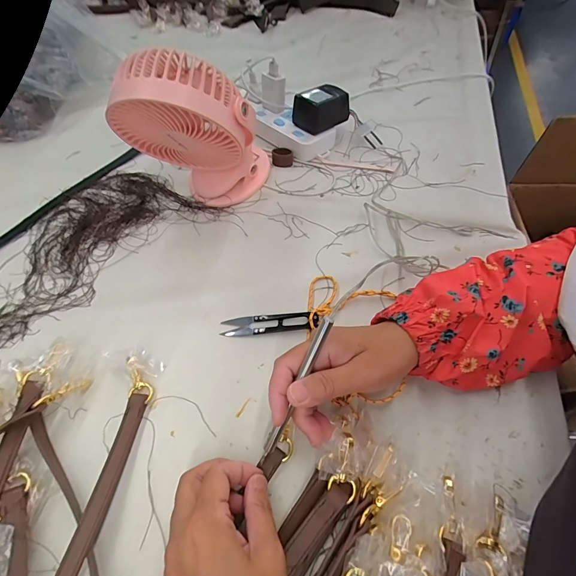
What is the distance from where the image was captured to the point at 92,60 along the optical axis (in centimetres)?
60.7

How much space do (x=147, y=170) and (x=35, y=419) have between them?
1.111 feet

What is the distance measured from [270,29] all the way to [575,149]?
0.64 meters

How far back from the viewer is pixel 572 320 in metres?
0.28

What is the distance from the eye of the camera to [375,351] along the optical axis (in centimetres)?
26.5

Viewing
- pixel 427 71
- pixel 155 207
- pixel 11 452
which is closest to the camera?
pixel 11 452

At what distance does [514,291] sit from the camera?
29.2 centimetres

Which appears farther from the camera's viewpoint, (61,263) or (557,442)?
(61,263)

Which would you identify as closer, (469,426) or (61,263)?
(469,426)

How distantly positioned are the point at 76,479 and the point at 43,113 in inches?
21.93

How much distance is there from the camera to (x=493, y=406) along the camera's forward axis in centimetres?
31.0

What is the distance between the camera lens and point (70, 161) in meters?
0.51

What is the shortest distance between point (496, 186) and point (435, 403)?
0.999ft

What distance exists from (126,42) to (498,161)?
2.622 feet

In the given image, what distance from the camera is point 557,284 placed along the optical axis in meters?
0.29

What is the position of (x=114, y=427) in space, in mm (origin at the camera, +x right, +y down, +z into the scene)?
(-154, 124, 305)

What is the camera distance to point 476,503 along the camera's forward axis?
0.27m

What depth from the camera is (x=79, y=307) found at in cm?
38.2

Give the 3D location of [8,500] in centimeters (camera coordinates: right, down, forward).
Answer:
(-22.0, 16.7, 26.9)

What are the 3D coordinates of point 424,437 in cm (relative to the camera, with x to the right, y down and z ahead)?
(11.9, 13.1, 29.8)

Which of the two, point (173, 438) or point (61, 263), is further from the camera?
point (61, 263)

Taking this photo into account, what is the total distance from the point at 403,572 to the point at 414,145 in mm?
507

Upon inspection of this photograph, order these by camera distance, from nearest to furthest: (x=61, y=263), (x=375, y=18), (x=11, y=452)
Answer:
(x=11, y=452) → (x=61, y=263) → (x=375, y=18)
